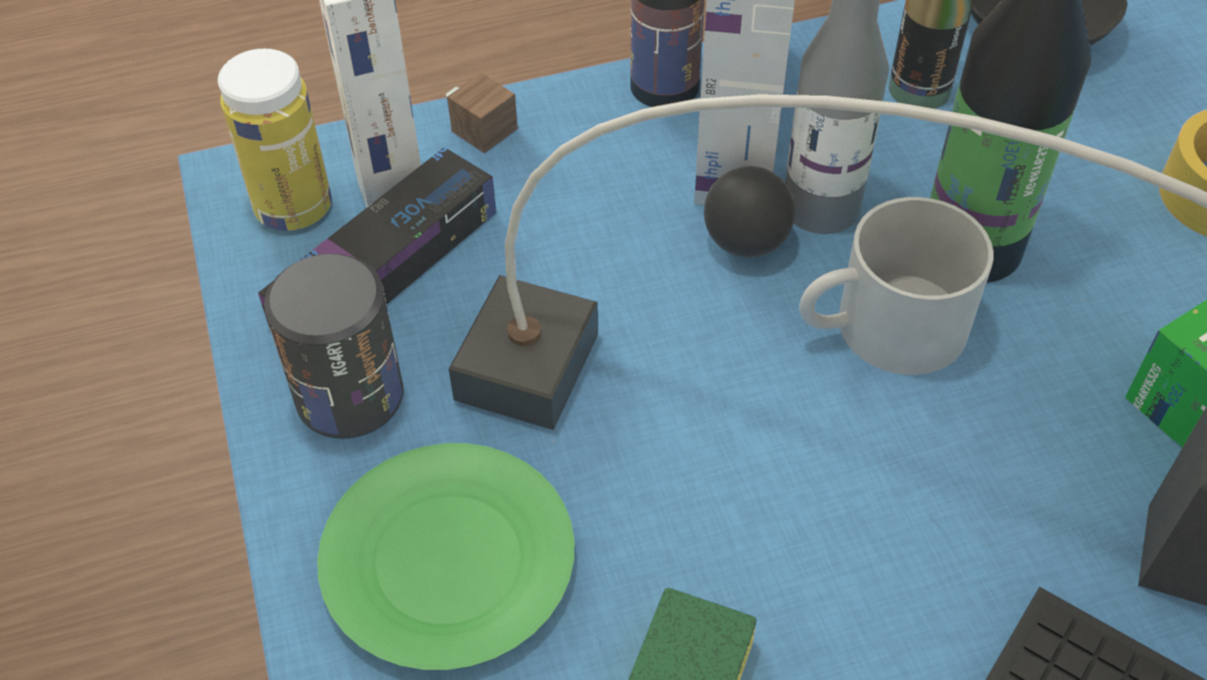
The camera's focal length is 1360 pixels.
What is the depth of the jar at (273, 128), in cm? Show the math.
Physical size ~ 13.7 cm
Opposite edges: (250, 51), (303, 227)
Size in pixels = sqrt((303 - 250)**2 + (227 - 51)**2) = 184 px
Distance from the camera = focal length * physical size / size in pixels = 1360 * 13.7 / 184 = 101.3 cm
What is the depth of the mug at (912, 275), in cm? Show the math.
Physical size ~ 12.1 cm
Opposite edges: (860, 357), (956, 207)
Size in pixels = sqrt((956 - 860)**2 + (357 - 207)**2) = 178 px
Distance from the camera = focal length * physical size / size in pixels = 1360 * 12.1 / 178 = 92.4 cm
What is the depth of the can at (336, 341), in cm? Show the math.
Physical size ~ 12.5 cm
Opposite edges: (310, 256), (366, 434)
Size in pixels = sqrt((366 - 310)**2 + (434 - 256)**2) = 187 px
Distance from the camera = focal length * physical size / size in pixels = 1360 * 12.5 / 187 = 90.9 cm
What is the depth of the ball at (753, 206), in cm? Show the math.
Physical size ~ 6.4 cm
Opposite edges: (717, 244), (781, 179)
Size in pixels = sqrt((781 - 717)**2 + (244 - 179)**2) = 91 px
Distance from the camera = focal length * physical size / size in pixels = 1360 * 6.4 / 91 = 95.6 cm
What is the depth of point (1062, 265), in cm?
100.2
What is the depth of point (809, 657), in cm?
81.2
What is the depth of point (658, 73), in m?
1.082
